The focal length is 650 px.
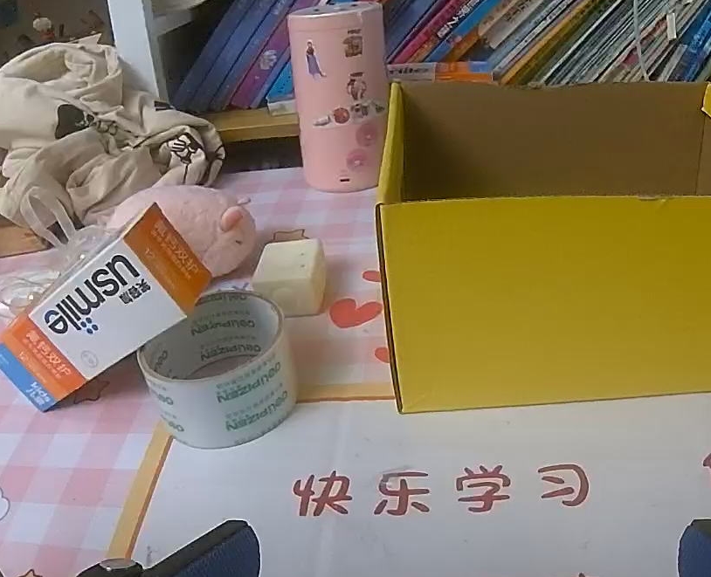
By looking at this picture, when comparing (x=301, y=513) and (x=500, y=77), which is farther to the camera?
(x=500, y=77)

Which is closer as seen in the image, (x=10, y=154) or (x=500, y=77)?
(x=10, y=154)

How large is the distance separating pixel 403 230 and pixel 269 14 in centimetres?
49.6

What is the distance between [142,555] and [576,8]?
623 mm

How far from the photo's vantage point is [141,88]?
2.087 ft

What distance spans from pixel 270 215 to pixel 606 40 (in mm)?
398

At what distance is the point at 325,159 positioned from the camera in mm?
580

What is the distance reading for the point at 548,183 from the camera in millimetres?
483

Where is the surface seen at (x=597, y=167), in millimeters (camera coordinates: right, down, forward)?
(181, -97, 470)

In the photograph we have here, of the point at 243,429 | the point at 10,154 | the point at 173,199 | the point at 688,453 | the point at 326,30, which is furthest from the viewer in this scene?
the point at 10,154

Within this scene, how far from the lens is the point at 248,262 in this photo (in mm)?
500

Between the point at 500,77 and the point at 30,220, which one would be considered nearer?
the point at 30,220

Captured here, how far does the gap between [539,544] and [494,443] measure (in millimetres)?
65

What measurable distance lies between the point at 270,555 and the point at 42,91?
0.51 metres

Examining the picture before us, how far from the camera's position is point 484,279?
288 millimetres

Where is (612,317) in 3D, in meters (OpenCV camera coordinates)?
(0.122, 0.012, 0.294)

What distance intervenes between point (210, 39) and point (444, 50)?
261 millimetres

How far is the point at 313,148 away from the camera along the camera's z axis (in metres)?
0.58

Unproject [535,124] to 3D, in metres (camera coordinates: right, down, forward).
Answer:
(0.128, -0.123, 0.458)

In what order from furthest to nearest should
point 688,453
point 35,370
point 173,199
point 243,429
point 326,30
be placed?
point 326,30, point 173,199, point 35,370, point 243,429, point 688,453

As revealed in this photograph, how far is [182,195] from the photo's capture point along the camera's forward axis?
452 mm

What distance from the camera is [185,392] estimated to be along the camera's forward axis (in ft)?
1.03

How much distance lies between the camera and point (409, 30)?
66.3 centimetres
